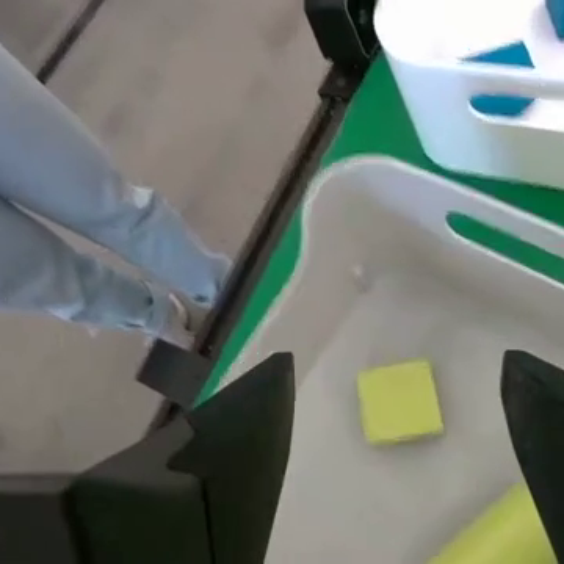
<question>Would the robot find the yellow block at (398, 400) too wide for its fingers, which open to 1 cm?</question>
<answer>yes</answer>
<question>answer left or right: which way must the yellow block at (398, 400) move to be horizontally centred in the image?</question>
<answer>left</answer>
